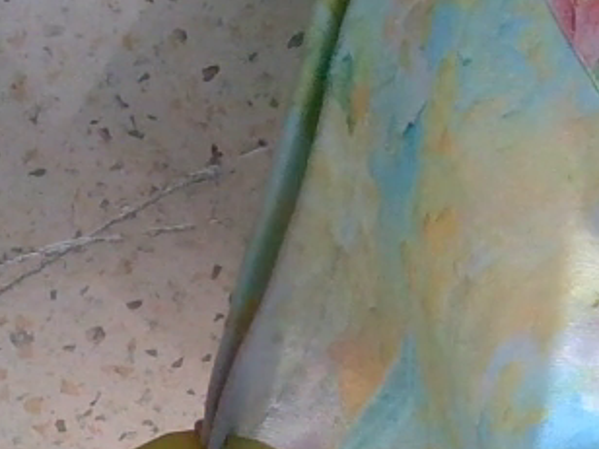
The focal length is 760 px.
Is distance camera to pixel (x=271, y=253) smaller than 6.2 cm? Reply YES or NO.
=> NO
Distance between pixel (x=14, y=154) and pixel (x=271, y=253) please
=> 4.8 cm
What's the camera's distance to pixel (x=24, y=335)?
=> 13.3 cm
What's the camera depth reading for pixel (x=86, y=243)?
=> 13.4 cm
